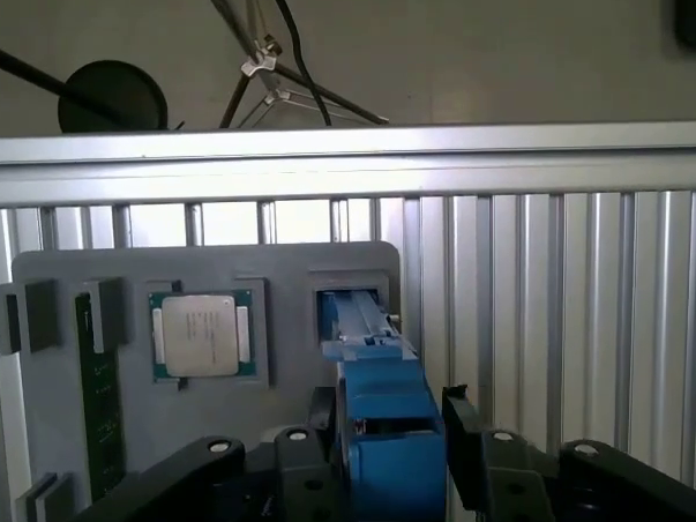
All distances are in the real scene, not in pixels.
how far apart the spot at pixel column 543, row 58 and the spot at pixel column 187, row 392
Tell me briefly.
They're about 42.8 inches apart.
Checking: how far is the spot at pixel column 261, row 32 from the spot at pixel column 622, row 208? Tell me briefly.
Roughly 38.0 inches in a straight line.
What is the distance between the spot at pixel column 244, row 430 and the spot at pixel column 461, row 157, measured point to point? Tell me briefly.
They're about 7.5 inches apart.
In this photo, does the spot at pixel column 622, row 208 lie less than 5 inches from the point the shot was taken from? True or false?
False.
Distance of the spot at pixel column 543, row 58 from the lens? Tell me briefly.
I'd say 40.4 inches.
Estimate depth: the spot at pixel column 461, row 157. Tell me briefly.
The depth is 9.7 inches.
quick check: the spot at pixel column 261, row 32 or the spot at pixel column 187, row 392 closer to cam? Use a full sentence.
The spot at pixel column 187, row 392 is the nearer one.
Give me the range from the camera to the spot at pixel column 311, row 159. Tell me briefly.
Its depth is about 9.6 inches.
